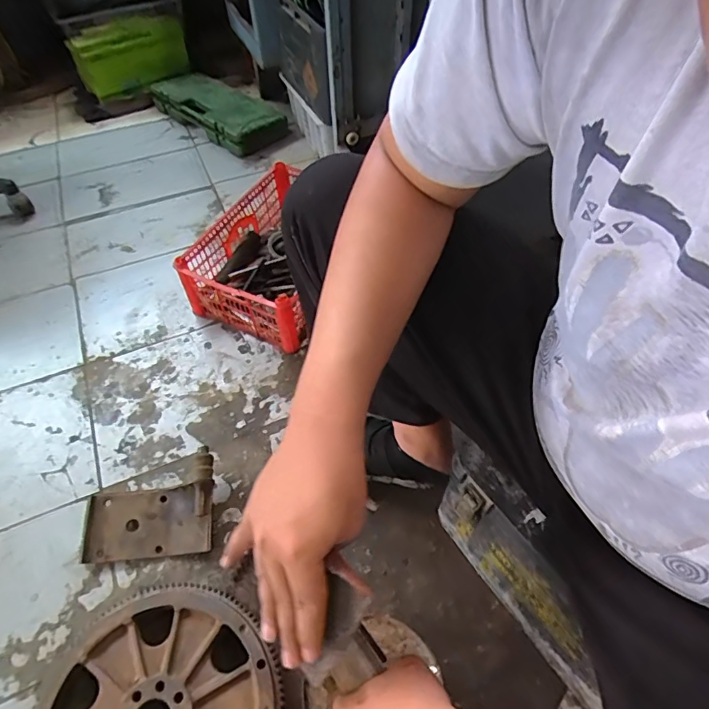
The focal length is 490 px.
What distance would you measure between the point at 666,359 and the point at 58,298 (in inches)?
45.33

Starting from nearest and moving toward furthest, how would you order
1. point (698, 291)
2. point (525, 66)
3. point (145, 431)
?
point (698, 291) → point (525, 66) → point (145, 431)

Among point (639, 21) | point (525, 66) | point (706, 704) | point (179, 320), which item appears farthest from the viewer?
point (179, 320)

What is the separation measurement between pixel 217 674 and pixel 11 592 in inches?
13.29

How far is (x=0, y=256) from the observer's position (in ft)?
3.614

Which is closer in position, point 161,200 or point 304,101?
point 304,101

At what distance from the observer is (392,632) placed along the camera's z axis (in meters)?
0.573

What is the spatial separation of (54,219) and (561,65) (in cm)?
131.7

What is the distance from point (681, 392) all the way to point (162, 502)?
741 millimetres

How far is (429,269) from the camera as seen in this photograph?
0.422 meters

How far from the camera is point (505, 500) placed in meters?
0.586

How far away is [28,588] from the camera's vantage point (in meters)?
0.714

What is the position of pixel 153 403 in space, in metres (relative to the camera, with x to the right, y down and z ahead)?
(-0.379, 0.092, 0.920)

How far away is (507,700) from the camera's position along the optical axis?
644 mm

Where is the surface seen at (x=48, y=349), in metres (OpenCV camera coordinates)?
(-0.615, -0.010, 0.978)

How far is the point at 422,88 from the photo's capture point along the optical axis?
297 millimetres

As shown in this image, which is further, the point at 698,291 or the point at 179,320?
the point at 179,320

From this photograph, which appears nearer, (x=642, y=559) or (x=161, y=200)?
(x=642, y=559)

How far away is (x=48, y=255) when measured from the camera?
1131mm

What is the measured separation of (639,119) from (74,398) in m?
0.985

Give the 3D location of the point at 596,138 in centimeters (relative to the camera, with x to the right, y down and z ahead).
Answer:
(11.3, -10.1, 22.6)

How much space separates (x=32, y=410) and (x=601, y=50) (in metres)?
1.016

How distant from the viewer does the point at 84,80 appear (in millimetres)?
1361
